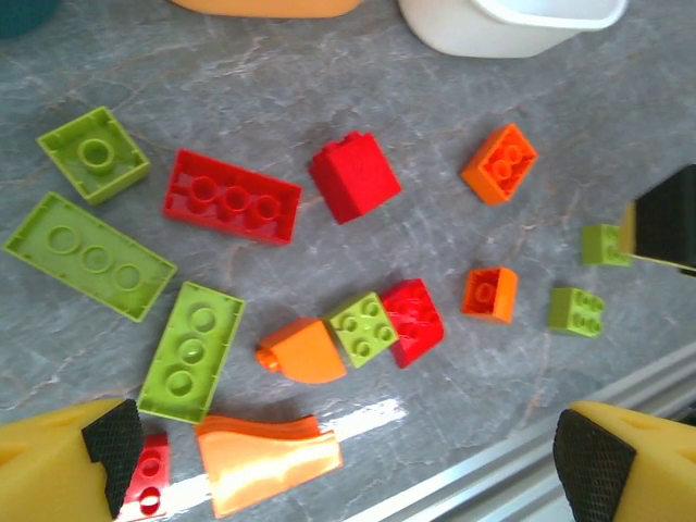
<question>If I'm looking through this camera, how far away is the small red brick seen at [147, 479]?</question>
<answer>18.9 centimetres</answer>
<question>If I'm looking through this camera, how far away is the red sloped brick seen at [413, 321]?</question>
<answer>25.5 centimetres</answer>
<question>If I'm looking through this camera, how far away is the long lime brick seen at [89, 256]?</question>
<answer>19.6 centimetres</answer>
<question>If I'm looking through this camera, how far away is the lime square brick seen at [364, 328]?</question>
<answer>24.0 centimetres</answer>
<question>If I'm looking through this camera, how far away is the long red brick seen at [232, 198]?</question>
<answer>21.9 centimetres</answer>
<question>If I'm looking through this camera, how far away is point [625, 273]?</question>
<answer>36.7 centimetres</answer>
